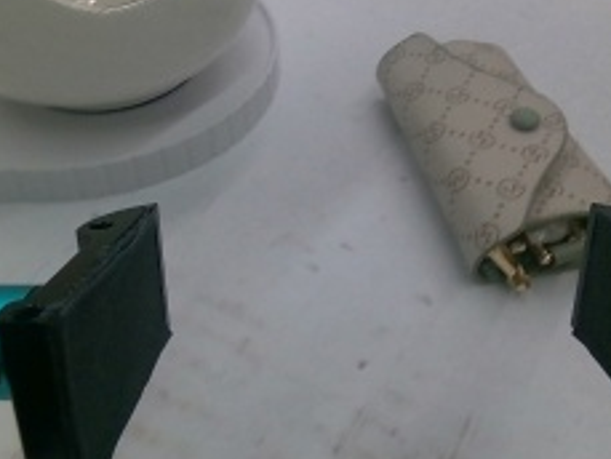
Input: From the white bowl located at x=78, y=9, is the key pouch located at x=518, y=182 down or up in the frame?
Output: down
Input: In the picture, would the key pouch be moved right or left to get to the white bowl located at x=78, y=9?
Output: left
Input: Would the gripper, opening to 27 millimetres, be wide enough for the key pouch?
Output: Nope
